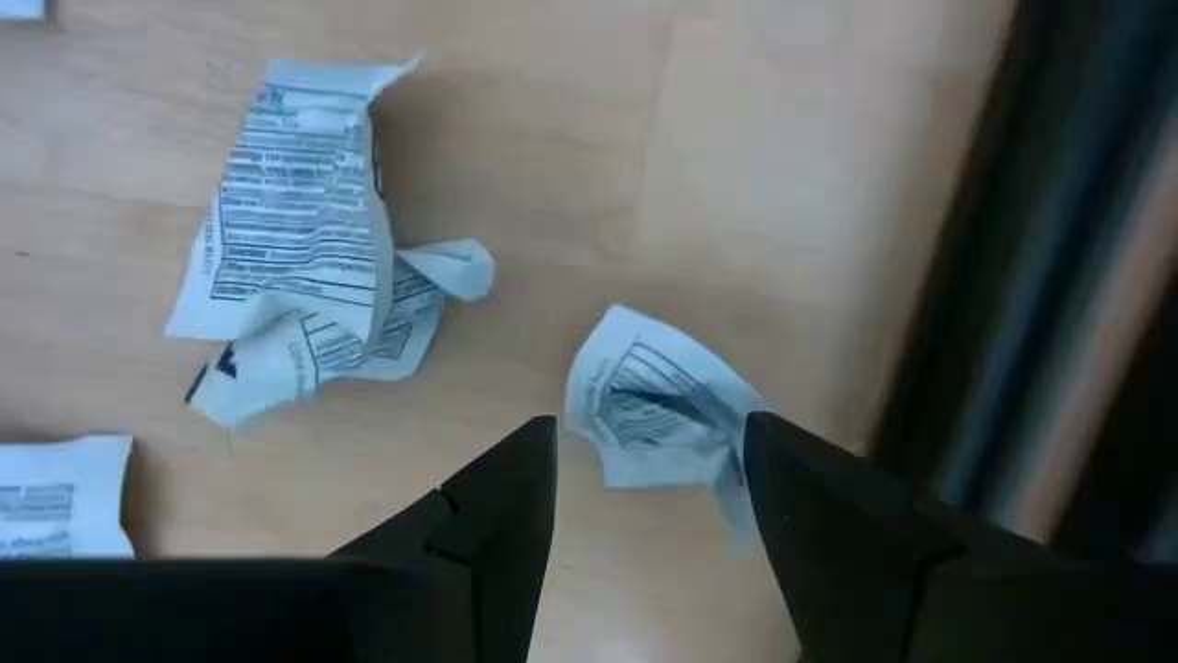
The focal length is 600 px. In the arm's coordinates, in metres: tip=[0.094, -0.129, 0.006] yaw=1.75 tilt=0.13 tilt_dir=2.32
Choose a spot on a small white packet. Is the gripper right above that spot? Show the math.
Small white packet: pixel (59, 476)
Going straight down, the gripper lands at: (642, 425)
Error right in the image: about -0.109 m
Error up in the image: about -0.008 m
Image right, in the arm's axes = (cos(yaw), sin(yaw)) = (cos(1.75), sin(1.75)) = (-0.178, 0.984)
Image up, in the arm's axes = (-sin(yaw), cos(yaw)) = (-0.984, -0.178)
Move = error right * image right + error up * image up = -0.109 * (-0.178, 0.984) + (-0.008) * (-0.984, -0.178) = (0.027, -0.106) m
New position = tip + move = (0.094, -0.129) + (0.027, -0.106) = (0.121, -0.235) m
Distance to move = sqrt(0.027^2 + (-0.106)^2) = 0.109 m
Lined up (within 0.02 m)? 0.109 >= 0.02, so no
